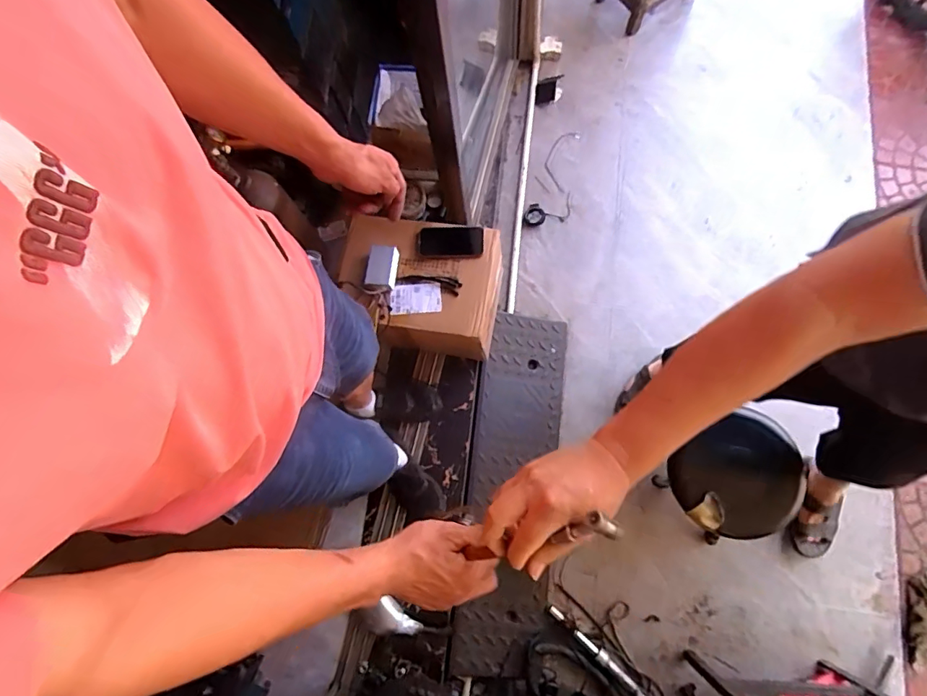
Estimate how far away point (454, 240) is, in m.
1.23
